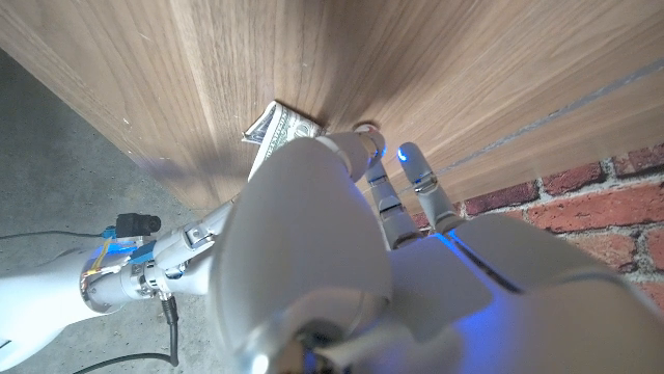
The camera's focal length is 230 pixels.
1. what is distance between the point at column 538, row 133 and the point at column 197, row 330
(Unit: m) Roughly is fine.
approximately 0.94 meters
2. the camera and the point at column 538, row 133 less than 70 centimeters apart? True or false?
true
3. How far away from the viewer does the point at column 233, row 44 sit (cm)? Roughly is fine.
approximately 15 centimeters
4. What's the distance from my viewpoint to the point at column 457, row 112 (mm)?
approximately 243 millimeters
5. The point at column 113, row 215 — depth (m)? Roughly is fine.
approximately 0.75 meters
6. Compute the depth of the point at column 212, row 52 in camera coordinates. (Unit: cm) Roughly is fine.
approximately 16 centimeters
